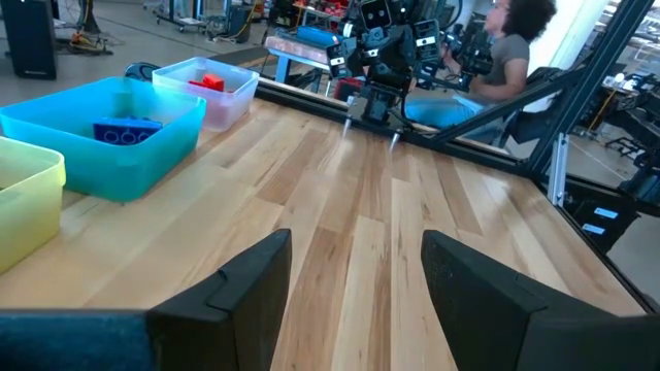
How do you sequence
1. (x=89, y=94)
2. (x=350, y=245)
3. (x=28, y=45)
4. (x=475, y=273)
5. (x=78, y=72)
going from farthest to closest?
1. (x=78, y=72)
2. (x=28, y=45)
3. (x=89, y=94)
4. (x=350, y=245)
5. (x=475, y=273)

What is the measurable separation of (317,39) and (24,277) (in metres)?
1.871

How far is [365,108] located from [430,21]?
0.256m

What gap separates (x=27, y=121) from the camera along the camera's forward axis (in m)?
0.315

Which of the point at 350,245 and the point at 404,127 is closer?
the point at 350,245

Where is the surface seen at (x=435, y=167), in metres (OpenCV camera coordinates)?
(0.198, -0.041, 0.639)

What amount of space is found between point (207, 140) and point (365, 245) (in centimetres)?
28.8

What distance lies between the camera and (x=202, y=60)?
0.644 meters

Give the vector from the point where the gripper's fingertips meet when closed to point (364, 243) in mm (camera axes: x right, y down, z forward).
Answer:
(26, 42, 262)

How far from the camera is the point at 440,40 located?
1.706ft

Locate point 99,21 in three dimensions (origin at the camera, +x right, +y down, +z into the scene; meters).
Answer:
(-3.032, -2.185, 4.301)

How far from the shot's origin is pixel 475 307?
0.077m

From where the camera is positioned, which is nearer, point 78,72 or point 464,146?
point 464,146

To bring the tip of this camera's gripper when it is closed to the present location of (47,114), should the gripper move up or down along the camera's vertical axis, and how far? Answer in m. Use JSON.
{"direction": "up", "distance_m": 0.095}

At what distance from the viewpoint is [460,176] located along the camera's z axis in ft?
2.081

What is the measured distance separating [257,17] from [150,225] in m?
6.249

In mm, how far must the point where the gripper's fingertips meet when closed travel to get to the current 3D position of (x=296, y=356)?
164

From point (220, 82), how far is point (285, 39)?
50.50 inches

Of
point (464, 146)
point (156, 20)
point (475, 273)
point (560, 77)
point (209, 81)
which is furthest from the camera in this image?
point (156, 20)

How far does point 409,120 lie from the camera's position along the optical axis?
29.41 inches

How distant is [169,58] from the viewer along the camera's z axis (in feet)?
12.932

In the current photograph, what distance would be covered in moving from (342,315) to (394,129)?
50.8cm

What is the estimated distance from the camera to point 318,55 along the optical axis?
168.5cm

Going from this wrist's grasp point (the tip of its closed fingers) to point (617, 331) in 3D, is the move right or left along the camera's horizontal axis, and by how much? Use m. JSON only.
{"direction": "right", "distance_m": 0.028}

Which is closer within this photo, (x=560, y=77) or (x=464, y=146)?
(x=560, y=77)

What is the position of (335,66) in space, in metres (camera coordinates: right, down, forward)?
(0.005, -0.205, 0.558)

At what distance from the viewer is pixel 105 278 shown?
0.250 m
